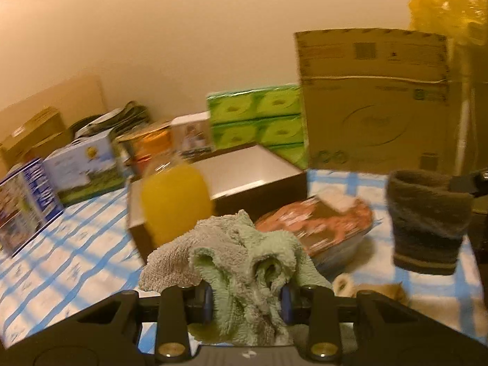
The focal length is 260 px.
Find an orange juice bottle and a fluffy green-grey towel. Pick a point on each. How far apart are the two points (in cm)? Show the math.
Orange juice bottle: pixel (174, 193), depth ~ 27.4 cm
Fluffy green-grey towel: pixel (246, 265), depth ~ 12.0 cm
Offset across the image ~ 9.1 cm
Depth offset = 27.4 - 12.0 = 15.4 cm
Total distance = sqrt(offset across the image**2 + depth offset**2) = sqrt(9.1**2 + 15.4**2) = 17.9 cm
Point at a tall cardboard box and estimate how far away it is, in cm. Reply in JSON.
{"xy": [374, 87], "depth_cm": 53.5}
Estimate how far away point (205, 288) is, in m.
0.11
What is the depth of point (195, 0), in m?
1.01
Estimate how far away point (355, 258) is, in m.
0.42
